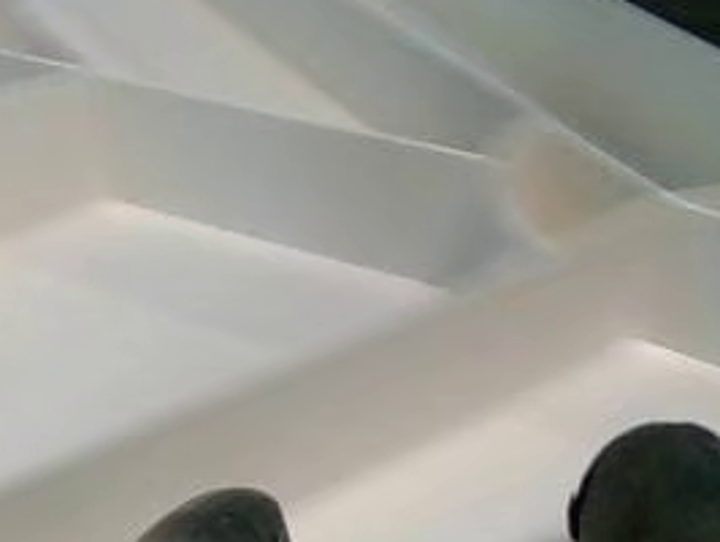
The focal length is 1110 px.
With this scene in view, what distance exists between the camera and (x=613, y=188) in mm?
188

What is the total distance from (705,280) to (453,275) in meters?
0.04

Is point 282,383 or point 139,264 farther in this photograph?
point 139,264

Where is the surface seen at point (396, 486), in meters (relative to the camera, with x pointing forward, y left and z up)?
(0.148, -0.005, -0.029)

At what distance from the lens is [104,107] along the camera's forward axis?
0.653ft

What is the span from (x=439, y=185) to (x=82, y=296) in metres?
0.06

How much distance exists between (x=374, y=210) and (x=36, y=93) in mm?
62

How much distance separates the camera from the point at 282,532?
0.09m

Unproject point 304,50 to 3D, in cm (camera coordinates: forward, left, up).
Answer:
(24.1, 1.2, 4.6)

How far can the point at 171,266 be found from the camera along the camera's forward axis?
18.9 centimetres

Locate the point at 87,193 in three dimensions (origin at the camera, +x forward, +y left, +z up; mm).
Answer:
(201, 49, 14)

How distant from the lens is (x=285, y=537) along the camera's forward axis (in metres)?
0.09

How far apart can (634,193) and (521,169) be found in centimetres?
2.1

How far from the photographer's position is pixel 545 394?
0.543 ft

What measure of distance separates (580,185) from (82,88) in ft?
0.29

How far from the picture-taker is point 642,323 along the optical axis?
177 mm

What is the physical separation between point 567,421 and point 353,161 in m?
0.06

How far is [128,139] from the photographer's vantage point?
0.656 feet

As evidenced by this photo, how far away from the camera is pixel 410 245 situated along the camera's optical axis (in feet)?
0.61
